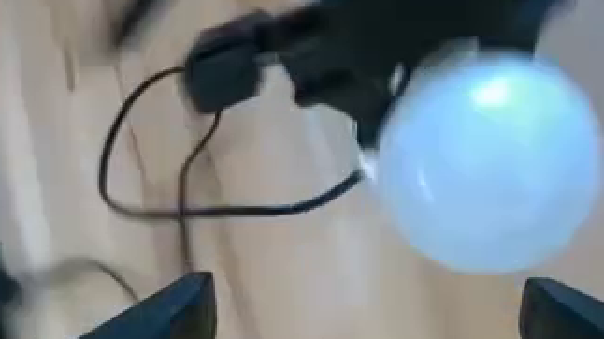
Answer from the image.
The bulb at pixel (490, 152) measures 5.8 centimeters across.
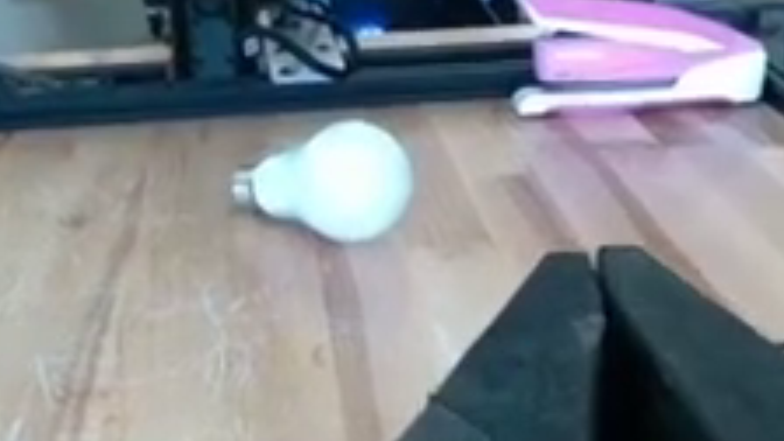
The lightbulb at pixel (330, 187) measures 7.3 centimeters across.
